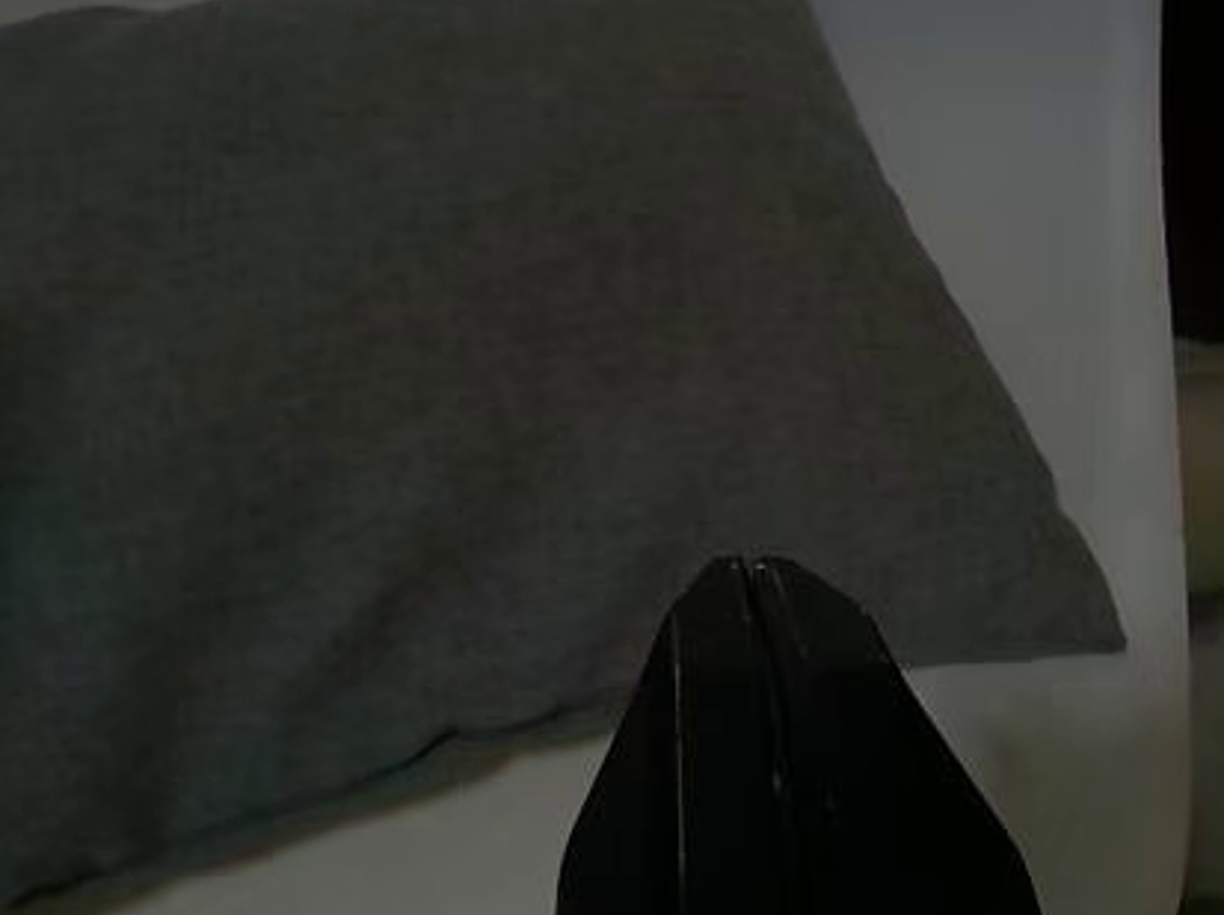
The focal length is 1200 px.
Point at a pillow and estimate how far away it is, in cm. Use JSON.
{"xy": [247, 404], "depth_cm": 26.4}
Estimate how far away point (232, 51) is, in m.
0.302
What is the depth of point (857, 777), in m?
0.079
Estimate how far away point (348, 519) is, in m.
0.265
